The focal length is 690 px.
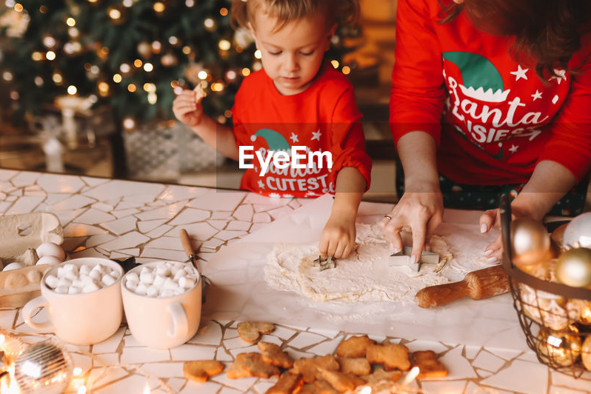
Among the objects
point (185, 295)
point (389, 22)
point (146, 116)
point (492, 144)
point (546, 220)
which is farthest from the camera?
point (389, 22)

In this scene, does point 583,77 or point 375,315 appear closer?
point 375,315

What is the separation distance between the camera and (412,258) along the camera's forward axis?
3.59 feet

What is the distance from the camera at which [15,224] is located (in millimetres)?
1230

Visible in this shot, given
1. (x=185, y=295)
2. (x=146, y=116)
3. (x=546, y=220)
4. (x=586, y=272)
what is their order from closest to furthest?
(x=586, y=272), (x=185, y=295), (x=546, y=220), (x=146, y=116)

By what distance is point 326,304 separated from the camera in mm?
1030

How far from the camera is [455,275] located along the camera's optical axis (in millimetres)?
1079

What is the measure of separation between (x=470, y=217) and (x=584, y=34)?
0.40 meters

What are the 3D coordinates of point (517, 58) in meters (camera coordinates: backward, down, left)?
(-1.31, -0.27, -0.44)

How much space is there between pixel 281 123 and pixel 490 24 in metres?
0.62

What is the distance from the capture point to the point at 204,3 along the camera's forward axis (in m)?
2.92

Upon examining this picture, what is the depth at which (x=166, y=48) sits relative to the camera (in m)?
2.98

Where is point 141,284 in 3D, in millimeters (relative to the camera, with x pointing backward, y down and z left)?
(-947, 115, 204)

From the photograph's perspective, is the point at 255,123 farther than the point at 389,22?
No

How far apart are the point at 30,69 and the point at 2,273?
2.41 m

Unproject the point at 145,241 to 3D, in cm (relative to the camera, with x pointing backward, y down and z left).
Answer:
(-123, 8, 26)

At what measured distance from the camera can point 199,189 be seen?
4.64 ft

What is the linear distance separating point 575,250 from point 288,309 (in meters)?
0.43

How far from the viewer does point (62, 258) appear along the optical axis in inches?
45.2

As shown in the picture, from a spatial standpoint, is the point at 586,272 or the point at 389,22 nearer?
the point at 586,272

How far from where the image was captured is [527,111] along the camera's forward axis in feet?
4.54

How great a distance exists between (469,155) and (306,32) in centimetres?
49

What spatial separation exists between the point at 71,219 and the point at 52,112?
226 centimetres
